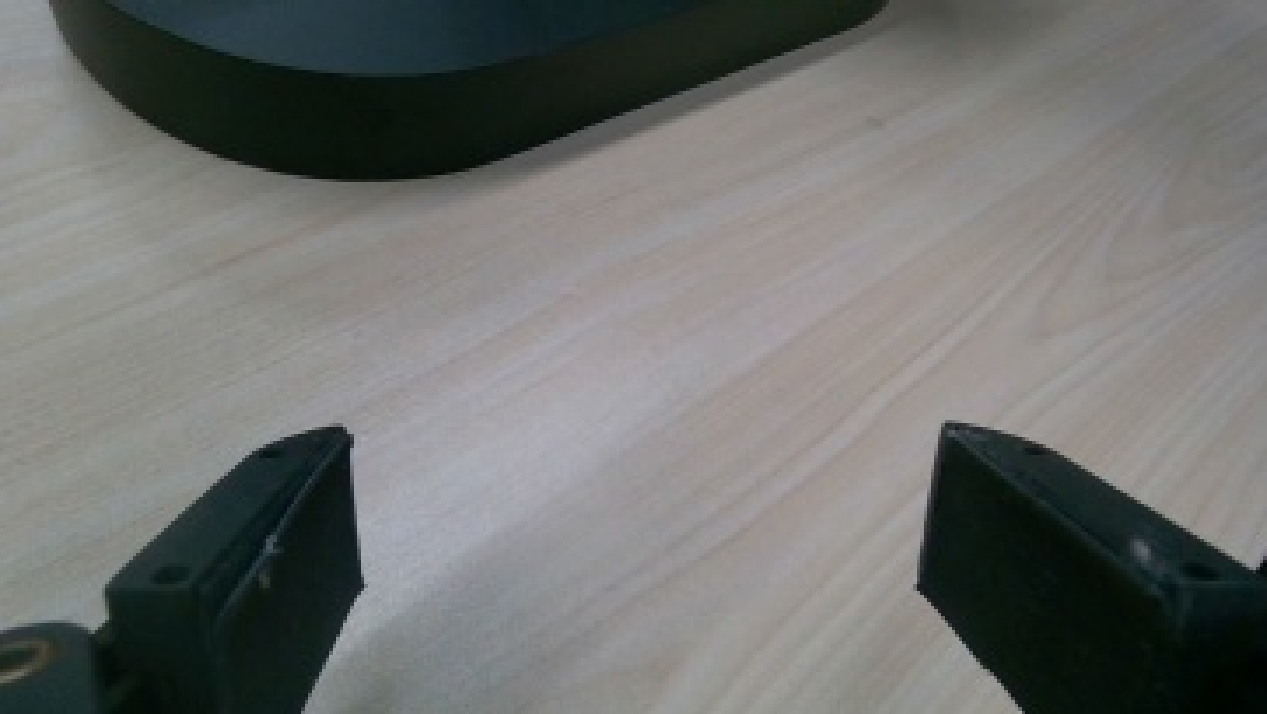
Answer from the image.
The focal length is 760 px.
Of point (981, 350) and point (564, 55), point (564, 55) is higher.
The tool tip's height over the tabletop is 3.8 cm.
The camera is 13.7 cm above the tabletop.
